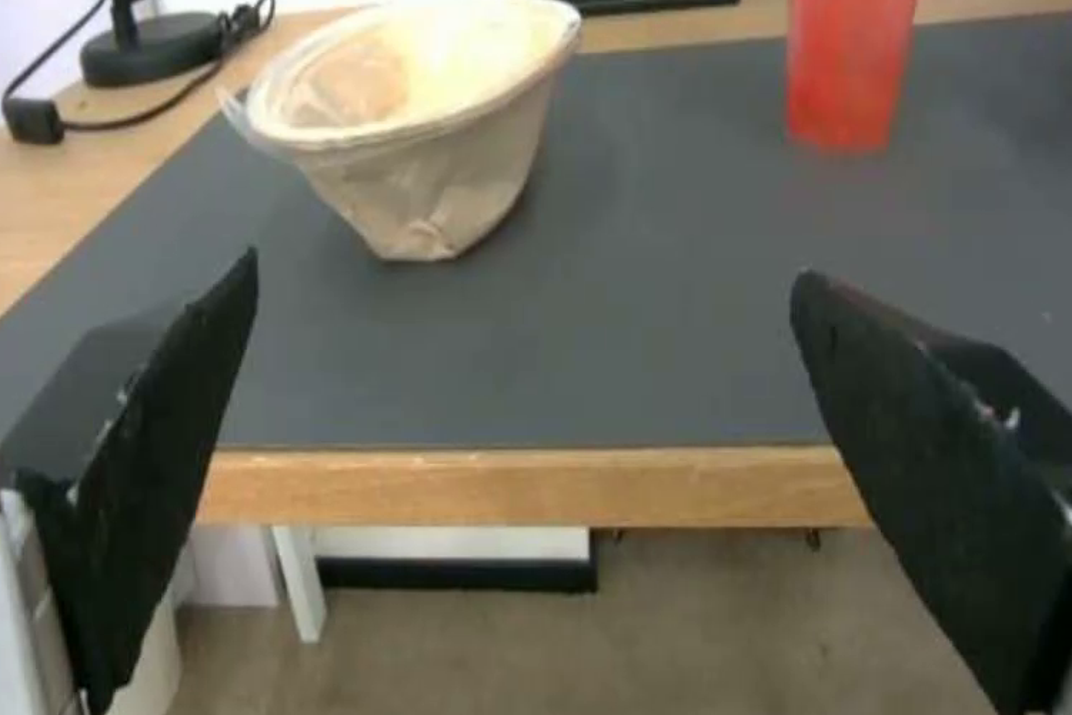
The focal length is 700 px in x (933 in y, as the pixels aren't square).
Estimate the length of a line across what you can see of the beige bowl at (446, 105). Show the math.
Actual span ≈ 13.1 cm
Edges: (348, 17), (526, 177)
Apparent span = sqrt((526 - 348)^2 + (177 - 17)^2) = 239 px
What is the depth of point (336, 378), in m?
0.276
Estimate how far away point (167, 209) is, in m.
0.423
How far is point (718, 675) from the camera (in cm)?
103.1
